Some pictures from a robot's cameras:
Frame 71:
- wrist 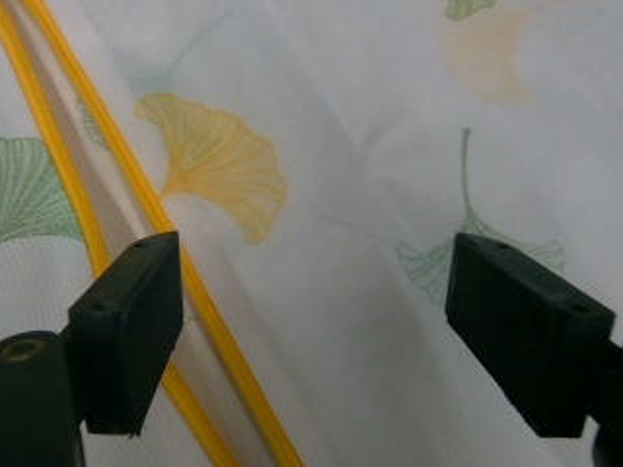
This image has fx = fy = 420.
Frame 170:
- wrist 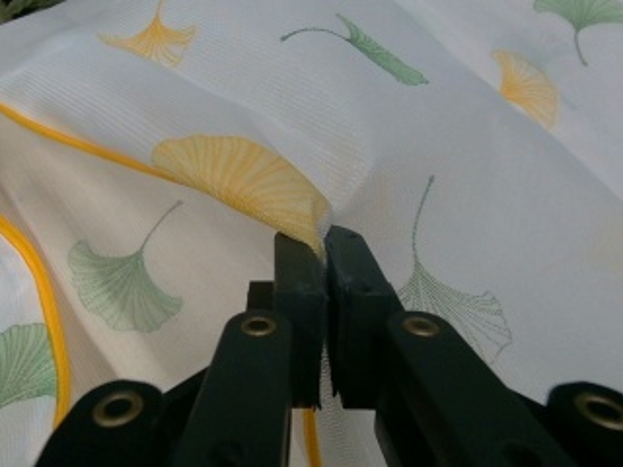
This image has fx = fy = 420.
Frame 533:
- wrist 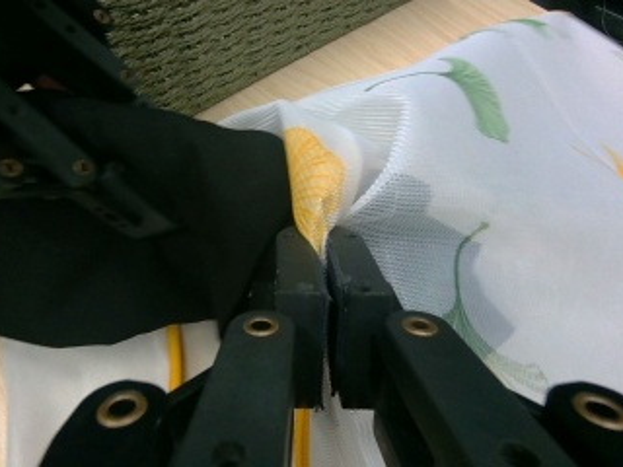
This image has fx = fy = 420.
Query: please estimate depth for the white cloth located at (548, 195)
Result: 22.5 centimetres
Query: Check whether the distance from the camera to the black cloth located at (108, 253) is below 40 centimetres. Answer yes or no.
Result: yes
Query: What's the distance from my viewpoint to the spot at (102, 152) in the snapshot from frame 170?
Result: 18.0 centimetres
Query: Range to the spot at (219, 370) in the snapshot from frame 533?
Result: 6.1 centimetres
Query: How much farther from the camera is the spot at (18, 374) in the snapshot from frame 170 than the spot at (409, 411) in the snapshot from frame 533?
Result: 8.1 centimetres
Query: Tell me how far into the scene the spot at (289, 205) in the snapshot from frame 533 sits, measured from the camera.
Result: 15.7 centimetres
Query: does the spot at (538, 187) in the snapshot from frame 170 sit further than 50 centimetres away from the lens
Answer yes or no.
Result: no
